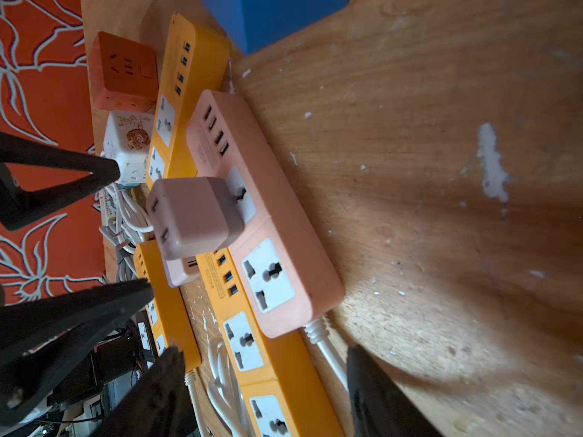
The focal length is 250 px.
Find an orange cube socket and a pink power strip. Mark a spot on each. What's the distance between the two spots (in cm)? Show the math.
Orange cube socket: at (121, 61), depth ≈ 28.1 cm
Pink power strip: at (289, 278), depth ≈ 13.6 cm
Difference in the image plane ≈ 25.7 cm
Depth difference = 28.1 - 13.6 = 14.5 cm
Distance = sqrt(difference in the image plane^2 + depth difference^2) = sqrt(25.7^2 + 14.5^2) = 29.5 cm
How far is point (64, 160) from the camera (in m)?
0.18
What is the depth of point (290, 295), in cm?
13.7
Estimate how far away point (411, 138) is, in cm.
11.3
